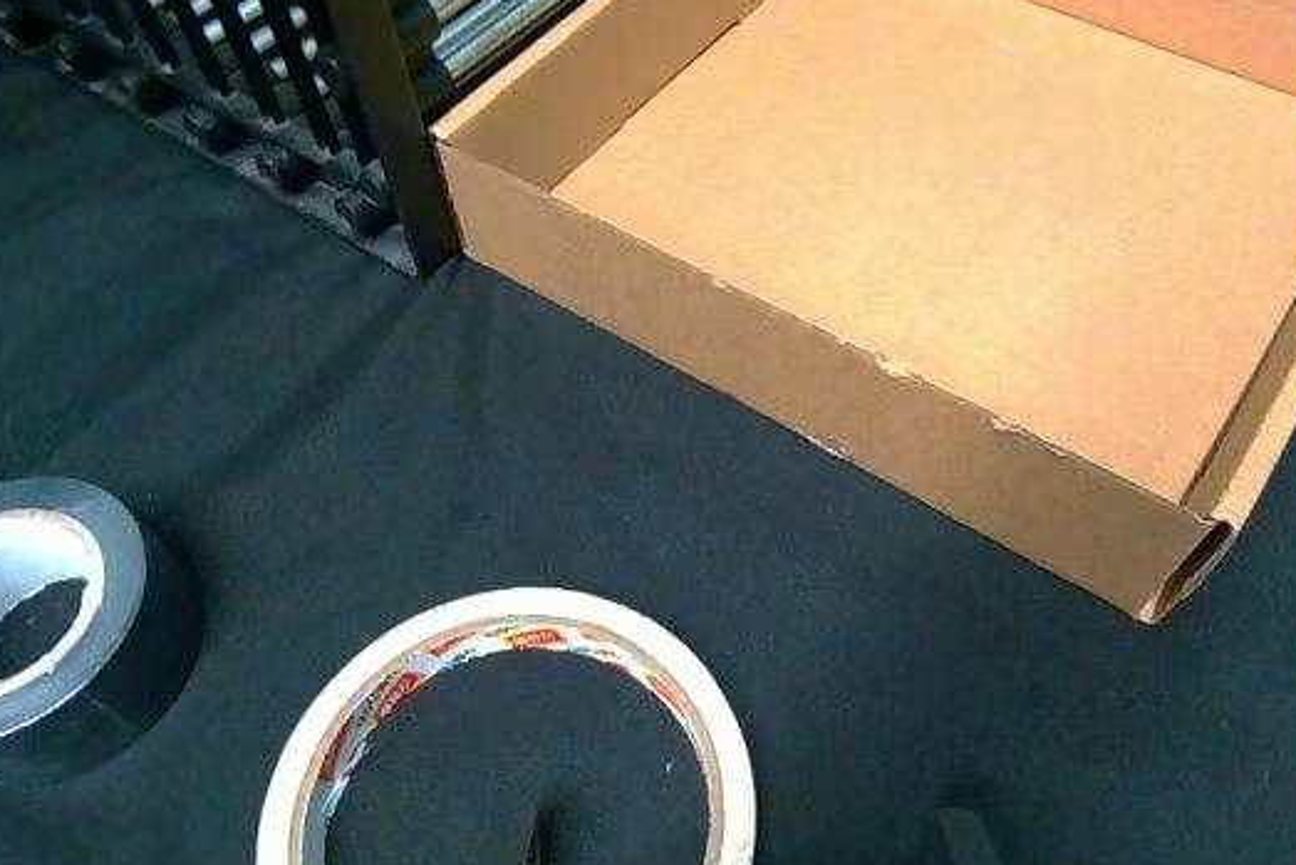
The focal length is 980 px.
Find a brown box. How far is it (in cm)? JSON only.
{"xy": [1024, 216], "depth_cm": 27.0}
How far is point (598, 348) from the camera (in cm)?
24.8
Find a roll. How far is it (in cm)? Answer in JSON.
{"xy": [38, 724], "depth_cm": 17.5}
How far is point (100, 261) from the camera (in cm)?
27.1
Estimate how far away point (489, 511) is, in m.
0.22
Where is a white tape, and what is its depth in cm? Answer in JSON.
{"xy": [556, 620], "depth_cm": 20.5}
